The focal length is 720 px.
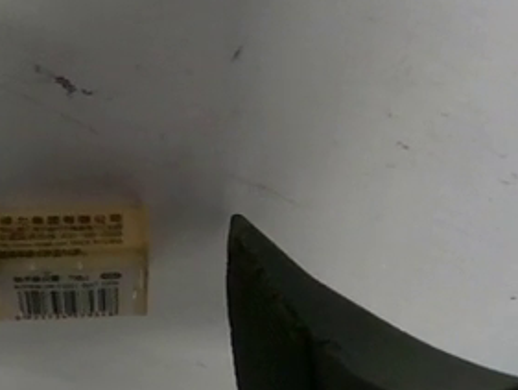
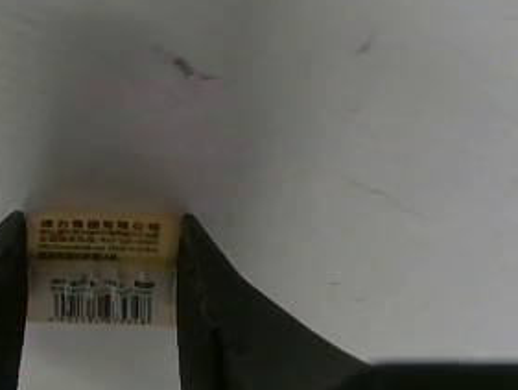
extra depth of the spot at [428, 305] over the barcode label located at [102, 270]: 0.023m
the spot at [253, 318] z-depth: 0.094m
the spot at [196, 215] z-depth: 0.146m
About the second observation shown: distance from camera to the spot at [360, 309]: 0.168m
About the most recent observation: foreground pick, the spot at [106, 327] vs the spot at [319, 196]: the spot at [319, 196]
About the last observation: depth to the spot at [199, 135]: 0.134m
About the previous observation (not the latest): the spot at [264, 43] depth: 0.127m
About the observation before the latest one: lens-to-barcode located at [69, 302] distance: 0.145m
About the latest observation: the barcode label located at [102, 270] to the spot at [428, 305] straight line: 0.072m
